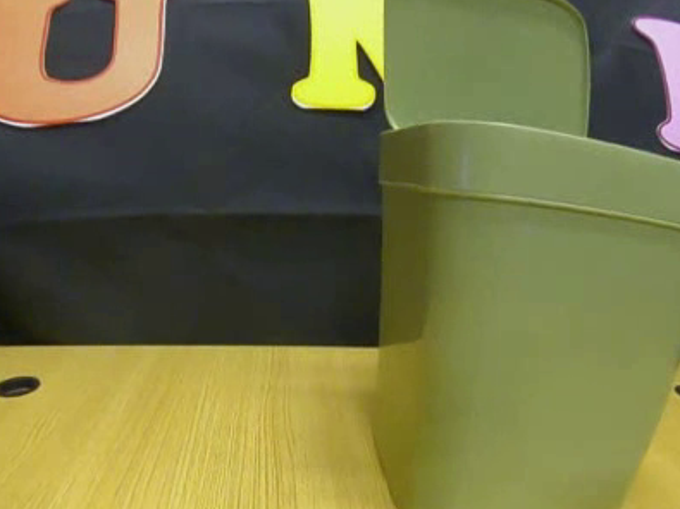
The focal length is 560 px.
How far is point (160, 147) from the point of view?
2.293 ft

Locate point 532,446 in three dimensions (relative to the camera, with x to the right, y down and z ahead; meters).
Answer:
(0.121, 0.122, 0.301)

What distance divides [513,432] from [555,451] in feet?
0.119

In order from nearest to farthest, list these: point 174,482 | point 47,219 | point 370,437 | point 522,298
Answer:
point 522,298 → point 174,482 → point 370,437 → point 47,219

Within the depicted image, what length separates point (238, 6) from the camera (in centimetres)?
72.2

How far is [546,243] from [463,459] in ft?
0.496

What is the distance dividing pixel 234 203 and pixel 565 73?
0.452 m

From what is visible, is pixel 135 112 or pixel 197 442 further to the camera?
pixel 135 112

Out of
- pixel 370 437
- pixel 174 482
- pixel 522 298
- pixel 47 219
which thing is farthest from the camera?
pixel 47 219

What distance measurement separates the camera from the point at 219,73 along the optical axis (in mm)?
714

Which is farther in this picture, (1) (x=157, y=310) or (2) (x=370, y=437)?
(1) (x=157, y=310)

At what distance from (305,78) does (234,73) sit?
94mm

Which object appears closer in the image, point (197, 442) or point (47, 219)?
point (197, 442)

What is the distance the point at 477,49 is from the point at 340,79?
13.17 inches

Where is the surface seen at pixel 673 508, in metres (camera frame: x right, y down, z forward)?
(0.289, 0.203, 0.351)

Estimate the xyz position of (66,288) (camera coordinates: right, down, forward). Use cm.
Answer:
(-37.0, 3.5, 68.9)

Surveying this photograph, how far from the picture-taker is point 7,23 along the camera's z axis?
63.9 centimetres

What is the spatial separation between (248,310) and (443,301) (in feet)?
1.604

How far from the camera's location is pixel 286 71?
0.733 m

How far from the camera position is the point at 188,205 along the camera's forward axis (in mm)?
712

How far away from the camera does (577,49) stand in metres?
0.449

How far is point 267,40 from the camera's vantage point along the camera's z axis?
72.9 cm

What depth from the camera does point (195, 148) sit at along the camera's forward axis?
2.326 feet
